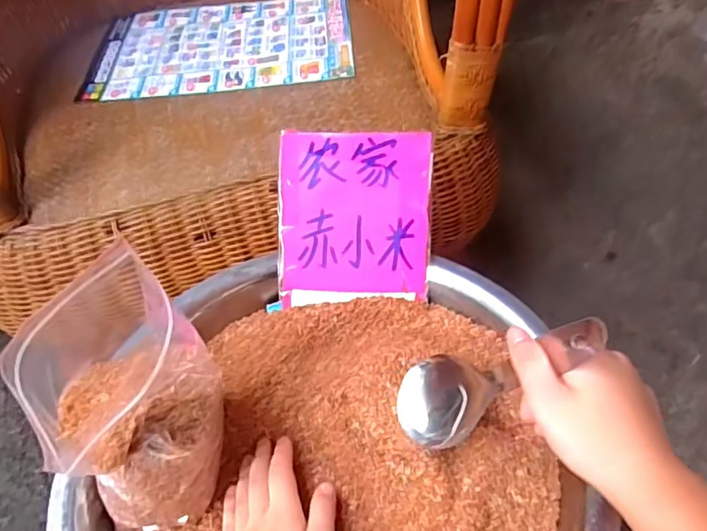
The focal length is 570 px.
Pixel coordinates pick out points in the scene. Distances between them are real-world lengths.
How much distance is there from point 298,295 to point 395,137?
18.1 cm

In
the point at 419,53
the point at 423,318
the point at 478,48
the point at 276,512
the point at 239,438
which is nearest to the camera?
the point at 276,512

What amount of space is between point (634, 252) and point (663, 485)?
87.7 centimetres

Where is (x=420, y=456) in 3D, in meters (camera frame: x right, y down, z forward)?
(0.053, 0.152, 0.455)

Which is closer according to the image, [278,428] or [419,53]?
[278,428]

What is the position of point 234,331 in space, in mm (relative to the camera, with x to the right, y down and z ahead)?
(-120, 66, 575)

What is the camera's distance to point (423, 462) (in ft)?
1.469

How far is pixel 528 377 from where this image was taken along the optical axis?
1.103 ft

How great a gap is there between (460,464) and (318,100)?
1.785 ft

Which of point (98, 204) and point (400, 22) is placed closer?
point (98, 204)

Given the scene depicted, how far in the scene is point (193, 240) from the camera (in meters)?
0.691

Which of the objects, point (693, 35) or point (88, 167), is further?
point (693, 35)

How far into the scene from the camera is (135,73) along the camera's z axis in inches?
35.08

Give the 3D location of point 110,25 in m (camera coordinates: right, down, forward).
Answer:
(-0.435, -0.429, 1.022)

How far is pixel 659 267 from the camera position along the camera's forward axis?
1.036 metres

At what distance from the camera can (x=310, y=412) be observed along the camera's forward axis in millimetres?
500

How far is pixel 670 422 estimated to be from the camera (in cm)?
79.8

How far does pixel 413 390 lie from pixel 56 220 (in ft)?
1.579

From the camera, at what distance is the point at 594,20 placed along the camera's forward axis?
173.6 centimetres

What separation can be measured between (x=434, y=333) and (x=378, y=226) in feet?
0.379

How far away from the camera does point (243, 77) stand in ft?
2.833

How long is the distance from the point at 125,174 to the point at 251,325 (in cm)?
29.8

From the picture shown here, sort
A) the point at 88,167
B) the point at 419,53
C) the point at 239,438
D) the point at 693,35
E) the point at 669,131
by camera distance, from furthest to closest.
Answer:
the point at 693,35 → the point at 669,131 → the point at 419,53 → the point at 88,167 → the point at 239,438
